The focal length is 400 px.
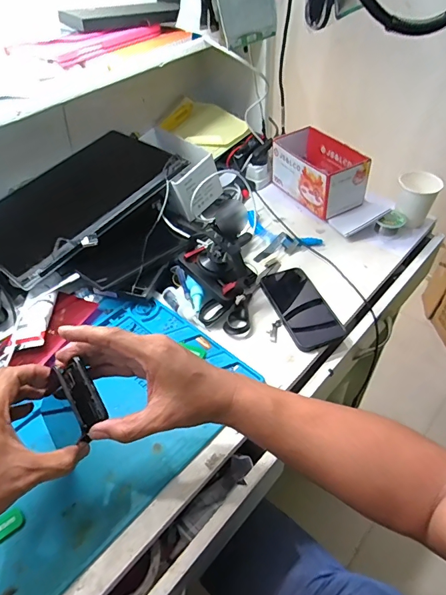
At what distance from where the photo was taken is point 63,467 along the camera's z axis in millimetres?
368

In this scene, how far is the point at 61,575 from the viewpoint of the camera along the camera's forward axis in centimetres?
39.3

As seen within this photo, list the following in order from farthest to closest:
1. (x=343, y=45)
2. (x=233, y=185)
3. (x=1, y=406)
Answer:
(x=343, y=45), (x=233, y=185), (x=1, y=406)

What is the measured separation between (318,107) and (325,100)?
0.05 metres

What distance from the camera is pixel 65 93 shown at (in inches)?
21.63

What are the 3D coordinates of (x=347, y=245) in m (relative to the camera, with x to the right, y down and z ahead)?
(0.217, -0.091, 0.706)

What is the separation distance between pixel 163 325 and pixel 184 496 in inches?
9.61

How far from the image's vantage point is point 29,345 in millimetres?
552

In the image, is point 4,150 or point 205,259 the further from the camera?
point 4,150

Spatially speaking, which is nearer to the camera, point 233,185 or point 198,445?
point 198,445

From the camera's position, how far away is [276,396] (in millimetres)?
405

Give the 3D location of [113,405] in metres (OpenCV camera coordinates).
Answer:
(-0.142, 0.139, 0.521)

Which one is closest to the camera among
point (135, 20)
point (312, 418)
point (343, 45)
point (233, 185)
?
point (312, 418)

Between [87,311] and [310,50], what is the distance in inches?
54.44

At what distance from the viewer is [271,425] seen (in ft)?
1.28

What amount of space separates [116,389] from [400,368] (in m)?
1.14

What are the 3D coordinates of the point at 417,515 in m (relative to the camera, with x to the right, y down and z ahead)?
(0.177, 0.199, 0.369)

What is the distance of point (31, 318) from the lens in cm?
57.4

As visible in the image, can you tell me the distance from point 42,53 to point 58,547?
2.039 feet

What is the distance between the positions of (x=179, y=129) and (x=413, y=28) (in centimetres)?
48.4

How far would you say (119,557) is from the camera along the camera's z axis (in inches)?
15.87

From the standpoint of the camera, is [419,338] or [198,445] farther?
[419,338]

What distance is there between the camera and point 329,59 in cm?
149.6
